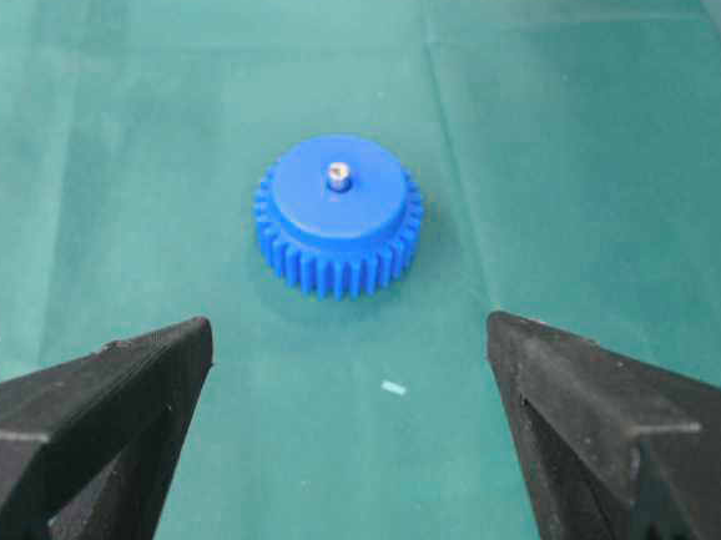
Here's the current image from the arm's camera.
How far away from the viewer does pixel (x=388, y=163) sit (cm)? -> ~44.3 cm
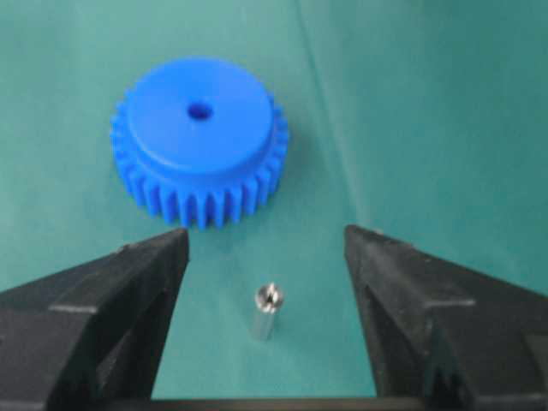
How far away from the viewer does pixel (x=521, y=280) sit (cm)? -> ~28.4 cm
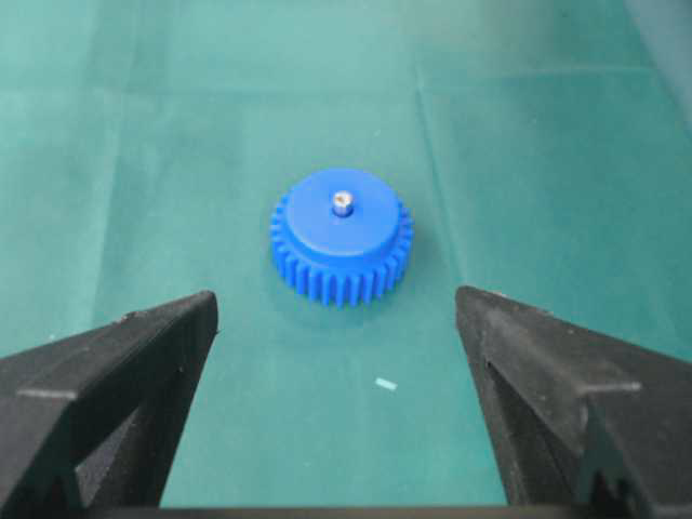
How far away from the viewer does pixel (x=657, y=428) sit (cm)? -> ~8.1 cm
